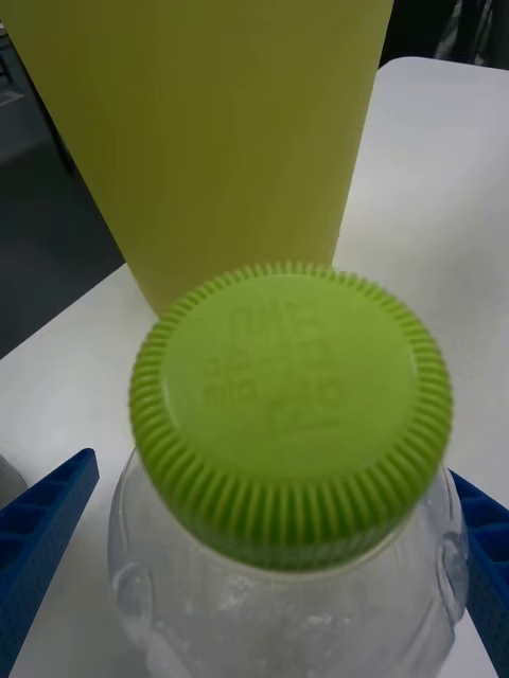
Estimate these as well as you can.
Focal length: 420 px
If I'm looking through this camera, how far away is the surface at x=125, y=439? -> The depth is 25.8 centimetres.
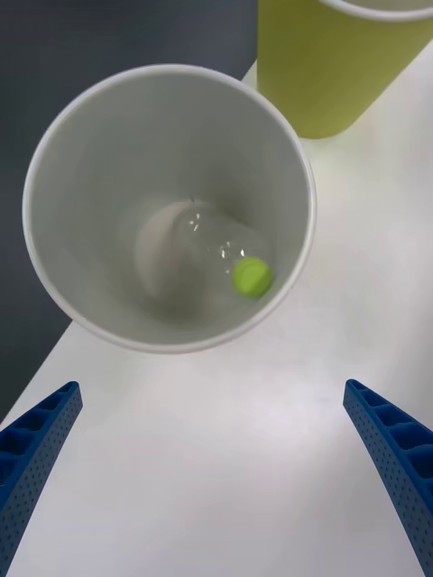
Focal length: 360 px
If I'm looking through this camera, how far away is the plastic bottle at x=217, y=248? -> The depth is 42.8 centimetres.
